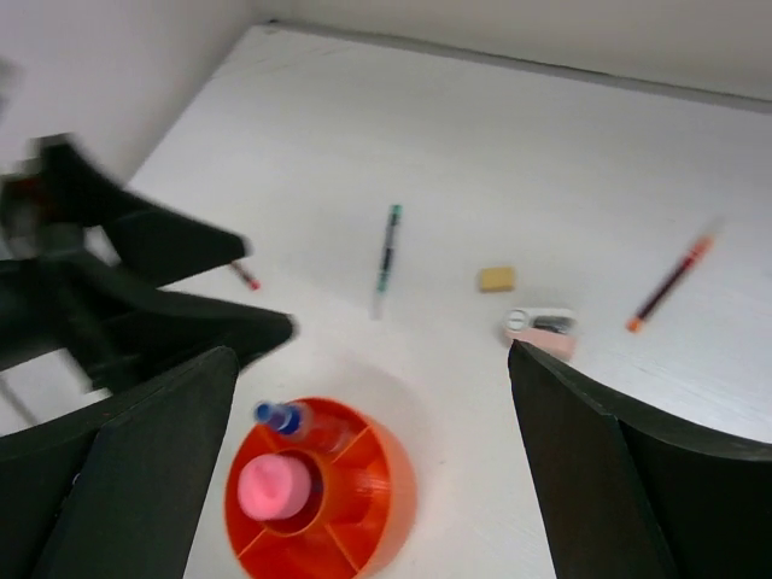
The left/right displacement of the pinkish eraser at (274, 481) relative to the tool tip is 7 centimeters left.
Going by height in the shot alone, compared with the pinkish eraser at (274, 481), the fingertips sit higher.
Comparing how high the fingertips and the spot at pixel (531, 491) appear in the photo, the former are higher.
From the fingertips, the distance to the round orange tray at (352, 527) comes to 30 centimeters.
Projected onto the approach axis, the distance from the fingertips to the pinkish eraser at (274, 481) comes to 3 centimeters.
